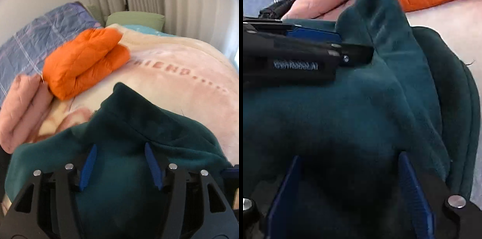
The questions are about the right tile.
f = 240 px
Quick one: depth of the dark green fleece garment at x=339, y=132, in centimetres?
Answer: 12.0 centimetres
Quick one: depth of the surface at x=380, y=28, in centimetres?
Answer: 19.3 centimetres
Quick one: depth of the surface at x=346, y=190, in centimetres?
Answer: 11.8 centimetres
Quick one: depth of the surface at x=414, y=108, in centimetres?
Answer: 13.7 centimetres
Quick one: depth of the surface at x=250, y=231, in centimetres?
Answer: 6.7 centimetres
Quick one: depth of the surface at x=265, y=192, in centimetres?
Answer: 8.6 centimetres
